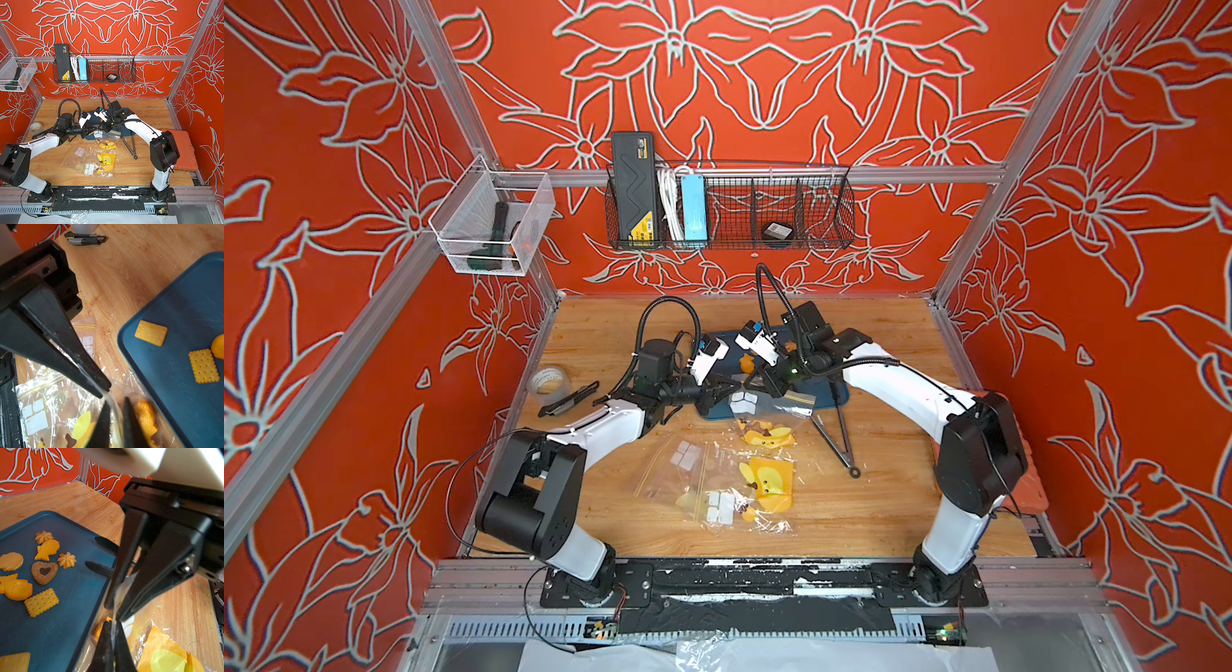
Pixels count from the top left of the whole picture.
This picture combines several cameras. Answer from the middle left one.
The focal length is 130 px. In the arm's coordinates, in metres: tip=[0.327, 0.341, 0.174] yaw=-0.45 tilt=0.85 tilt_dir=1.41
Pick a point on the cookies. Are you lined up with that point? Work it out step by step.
Cookies: pixel (145, 416)
Going straight down, the gripper lands at: (143, 390)
Offset right in the picture ≈ 0.004 m
Offset up in the picture ≈ -0.036 m
Picture right, in the arm's axes = (cos(yaw), sin(yaw)) = (cos(-0.45), sin(-0.45)) = (0.900, -0.435)
Picture up, in the arm's axes = (-sin(yaw), cos(yaw)) = (0.435, 0.900)
Move = offset right · picture right + offset up · picture up = 0.004 · (0.900, -0.435) + (-0.036) · (0.435, 0.900) = (-0.012, -0.034) m
Target = tip + move = (0.327, 0.341) + (-0.012, -0.034) = (0.315, 0.307) m
Distance to move = √((-0.012)² + (-0.034)²) = 0.036 m
Lined up (within 0.02 m)? 0.036 ≥ 0.02, so no
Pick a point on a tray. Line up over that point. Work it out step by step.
Tray: pixel (194, 301)
Going straight down, the gripper lands at: (143, 390)
Offset right in the picture ≈ 0.107 m
Offset up in the picture ≈ 0.153 m
Picture right, in the arm's axes = (cos(yaw), sin(yaw)) = (cos(-0.45), sin(-0.45)) = (0.900, -0.435)
Picture up, in the arm's axes = (-sin(yaw), cos(yaw)) = (0.435, 0.900)
Move = offset right · picture right + offset up · picture up = 0.107 · (0.900, -0.435) + 0.153 · (0.435, 0.900) = (0.163, 0.091) m
Target = tip + move = (0.327, 0.341) + (0.163, 0.091) = (0.490, 0.432) m
Distance to move = √(0.163² + 0.091²) = 0.187 m
Lined up to begin with (within 0.02 m)? 0.187 ≥ 0.02, so no
